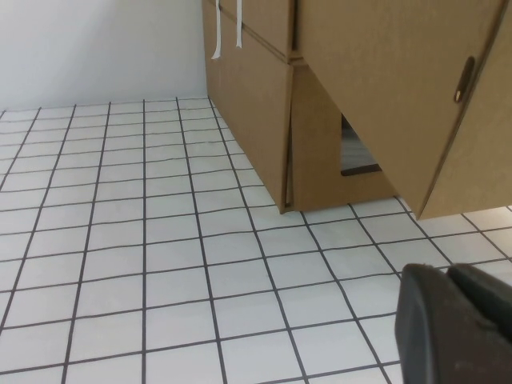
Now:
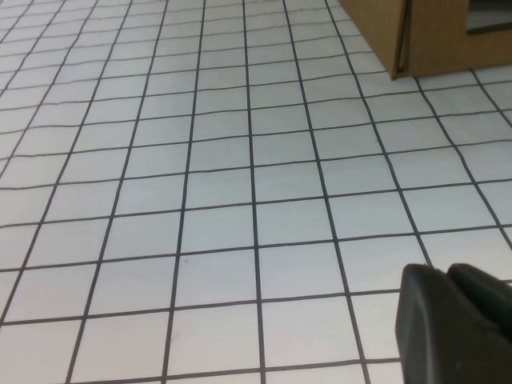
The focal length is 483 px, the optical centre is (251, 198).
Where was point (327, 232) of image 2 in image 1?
[218, 381]
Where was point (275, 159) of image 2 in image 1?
[169, 299]
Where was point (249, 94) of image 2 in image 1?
[145, 227]
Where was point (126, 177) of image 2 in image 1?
[5, 326]
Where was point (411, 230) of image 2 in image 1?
[300, 374]
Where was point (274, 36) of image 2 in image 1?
[172, 168]
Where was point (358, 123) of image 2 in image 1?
[250, 258]
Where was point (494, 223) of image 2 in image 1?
[374, 362]
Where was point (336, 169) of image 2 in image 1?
[229, 307]
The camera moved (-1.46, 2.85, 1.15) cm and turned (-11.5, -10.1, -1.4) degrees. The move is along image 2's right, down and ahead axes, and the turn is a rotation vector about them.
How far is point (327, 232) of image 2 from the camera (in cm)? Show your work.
In image 1: (218, 381)
Lens distortion: small
Corrected for the turn = (218, 381) rotated by (11.5, 10.1, 1.4) degrees = (300, 277)
Disparity in y = 277 - 232 = 45 px
Pixels from centre = 277 - 198 = 79 px
Depth = (focal length * move down - pixels from centre * move ahead) / disparity = (483 * 2.85 - 79 * 1.15) / 45 = (1376.55 - 90.85) / 45 = 1285.7 / 45 = 28.6 cm
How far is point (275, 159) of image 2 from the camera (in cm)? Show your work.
In image 1: (169, 299)
Lens distortion: small
Corrected for the turn = (169, 299) rotated by (11.5, 10.1, 1.4) degrees = (255, 199)
Disparity in y = 199 - 159 = 40 px
Pixels from centre = 199 - 198 = 1 px
Depth = (focal length * move down - pixels from centre * move ahead) / disparity = (483 * 2.85 - 1 * 1.15) / 40 = (1376.55 - 1.15) / 40 = 1375.4 / 40 = 34.4 cm
